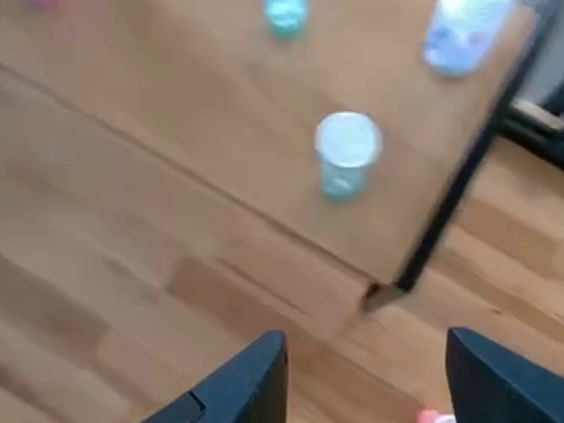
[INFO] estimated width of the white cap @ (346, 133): 28 mm
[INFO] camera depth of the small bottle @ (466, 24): 245 mm
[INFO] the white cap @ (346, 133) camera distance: 218 mm
